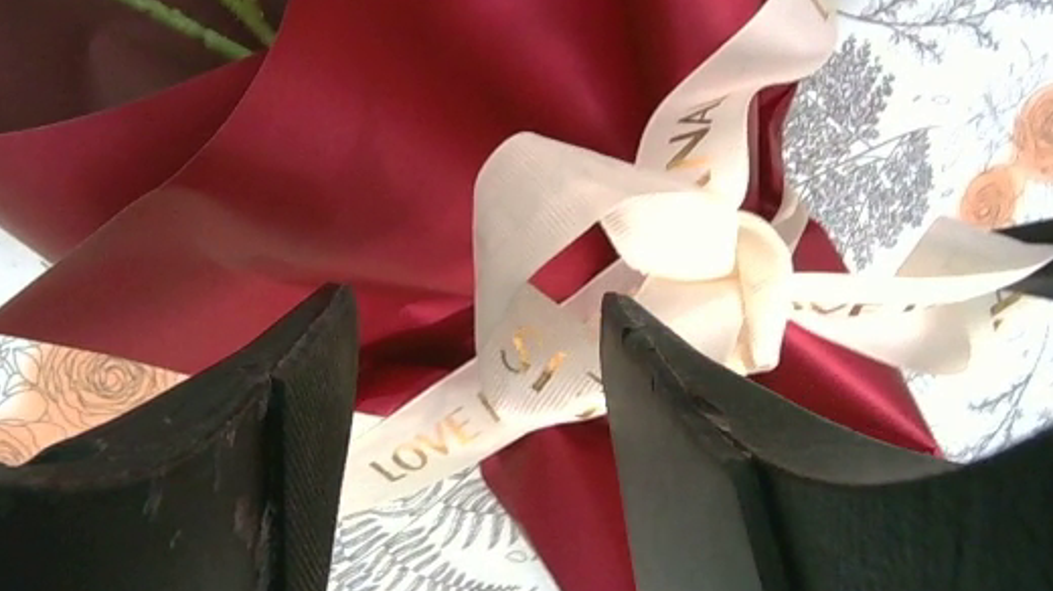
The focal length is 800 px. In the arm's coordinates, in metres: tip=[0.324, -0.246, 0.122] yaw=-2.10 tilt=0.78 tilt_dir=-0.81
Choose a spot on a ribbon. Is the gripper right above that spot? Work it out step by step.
Ribbon: at (705, 264)
Spot straight below the gripper: (429, 261)
Error right in the image ≈ 0.054 m
Error up in the image ≈ 0.003 m
Image right, in the arm's axes = (cos(yaw), sin(yaw)) = (cos(-2.10), sin(-2.10)) = (-0.505, -0.863)
Image up, in the arm's axes = (-sin(yaw), cos(yaw)) = (0.863, -0.505)
Move = error right · image right + error up · image up = 0.054 · (-0.505, -0.863) + 0.003 · (0.863, -0.505) = (-0.025, -0.048) m
Target = tip + move = (0.324, -0.246) + (-0.025, -0.048) = (0.299, -0.294) m
Length of the move = √((-0.025)² + (-0.048)²) = 0.054 m
Lined up (within 0.02 m)? 0.054 ≥ 0.02, so no
